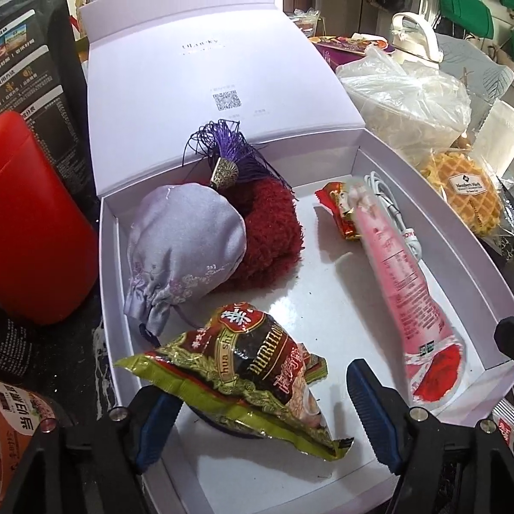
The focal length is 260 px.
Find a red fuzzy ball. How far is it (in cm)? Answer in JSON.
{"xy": [265, 204], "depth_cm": 14.8}
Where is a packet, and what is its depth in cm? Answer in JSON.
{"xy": [432, 350], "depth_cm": 14.0}
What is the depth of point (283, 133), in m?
0.172
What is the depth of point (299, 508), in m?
0.102
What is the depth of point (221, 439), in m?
0.134
